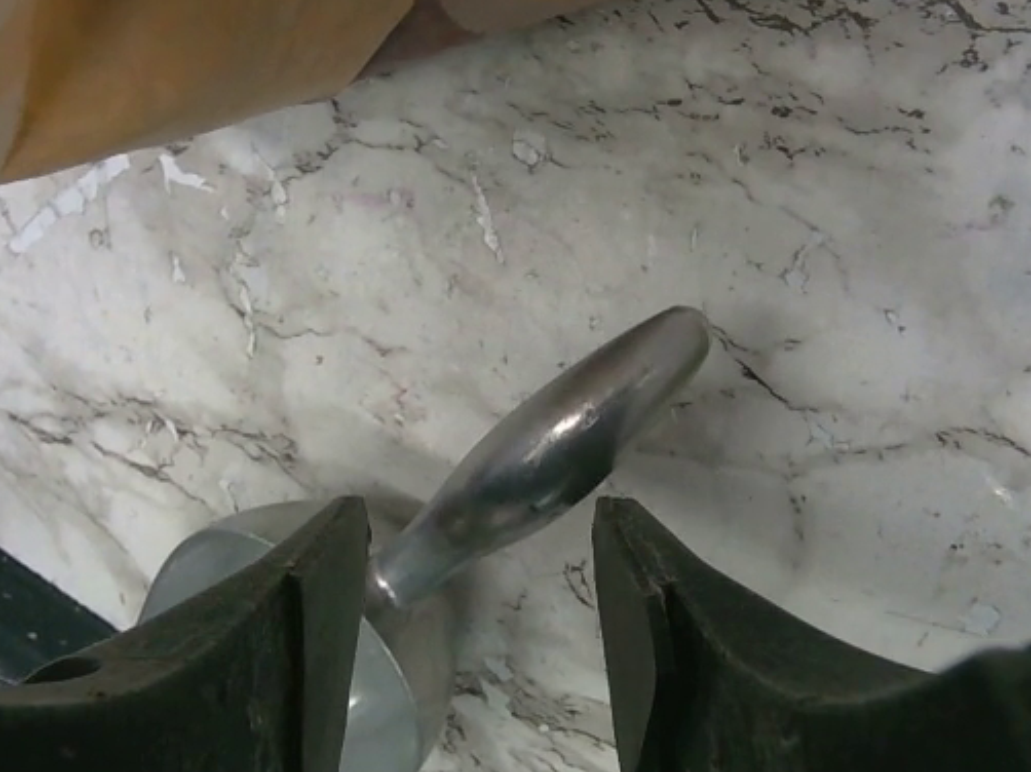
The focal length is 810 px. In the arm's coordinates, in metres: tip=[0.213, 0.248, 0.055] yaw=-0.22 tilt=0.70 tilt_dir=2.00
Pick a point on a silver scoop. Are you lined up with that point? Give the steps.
Silver scoop: pixel (551, 450)
Where the gripper would land, going straight down: (480, 511)
Offset right in the picture ~ 0.017 m
Offset up in the picture ~ 0.018 m
Picture right, in the arm's axes = (cos(yaw), sin(yaw)) = (cos(-0.22), sin(-0.22)) = (0.976, -0.218)
Picture up, in the arm's axes = (-sin(yaw), cos(yaw)) = (0.218, 0.976)
Move = offset right * picture right + offset up * picture up = 0.017 * (0.976, -0.218) + 0.018 * (0.218, 0.976) = (0.021, 0.014) m
New position = tip + move = (0.213, 0.248) + (0.021, 0.014) = (0.234, 0.262) m
Distance to move = sqrt(0.021**2 + 0.014**2) = 0.025 m
Lined up (within 0.02 m)? 0.025 >= 0.02, so no
